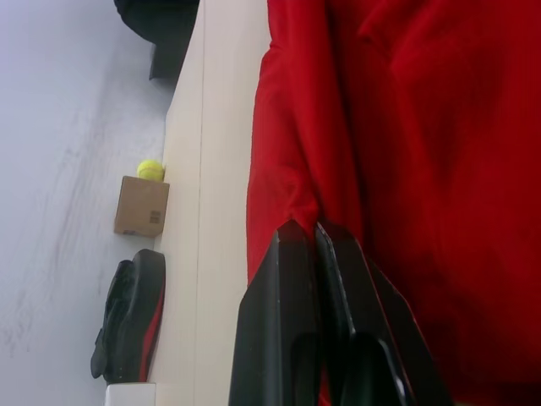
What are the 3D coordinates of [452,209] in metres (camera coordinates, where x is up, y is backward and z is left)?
(-0.002, -0.083, -0.046)

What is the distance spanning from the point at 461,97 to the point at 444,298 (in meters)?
0.051

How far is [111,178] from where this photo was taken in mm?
749

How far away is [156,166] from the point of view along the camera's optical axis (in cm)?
70.2

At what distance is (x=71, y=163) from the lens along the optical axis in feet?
2.378

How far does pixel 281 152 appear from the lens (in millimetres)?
115

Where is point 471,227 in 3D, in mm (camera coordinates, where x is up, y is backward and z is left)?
(-6, -78, -47)

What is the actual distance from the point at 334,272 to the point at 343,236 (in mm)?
11

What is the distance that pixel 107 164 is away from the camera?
2.496 ft

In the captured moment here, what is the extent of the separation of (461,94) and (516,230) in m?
0.036

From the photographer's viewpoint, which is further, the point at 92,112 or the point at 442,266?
the point at 92,112

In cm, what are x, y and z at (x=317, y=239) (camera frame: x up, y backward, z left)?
(-0.9, -8.0, -1.1)

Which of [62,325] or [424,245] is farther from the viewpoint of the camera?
[62,325]

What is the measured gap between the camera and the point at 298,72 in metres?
0.126

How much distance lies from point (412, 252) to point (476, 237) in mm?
17

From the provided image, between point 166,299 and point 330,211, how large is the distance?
455mm

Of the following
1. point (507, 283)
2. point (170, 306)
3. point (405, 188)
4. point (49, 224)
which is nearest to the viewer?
point (507, 283)

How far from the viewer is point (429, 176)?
0.298 feet

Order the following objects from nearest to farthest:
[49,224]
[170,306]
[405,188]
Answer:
[405,188] < [170,306] < [49,224]

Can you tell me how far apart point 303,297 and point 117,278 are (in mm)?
577

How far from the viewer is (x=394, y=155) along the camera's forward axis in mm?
104

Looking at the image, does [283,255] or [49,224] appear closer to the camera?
[283,255]

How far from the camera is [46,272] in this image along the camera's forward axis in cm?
61.0
